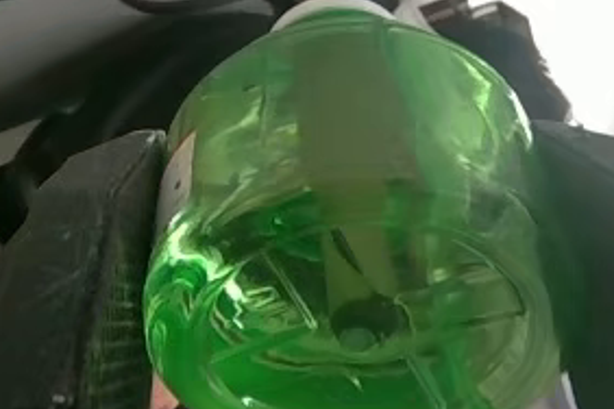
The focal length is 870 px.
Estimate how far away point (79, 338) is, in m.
0.06
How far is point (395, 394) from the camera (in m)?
0.09
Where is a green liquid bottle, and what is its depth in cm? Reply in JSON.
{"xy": [342, 227], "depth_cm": 7.7}
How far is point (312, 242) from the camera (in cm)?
7.8
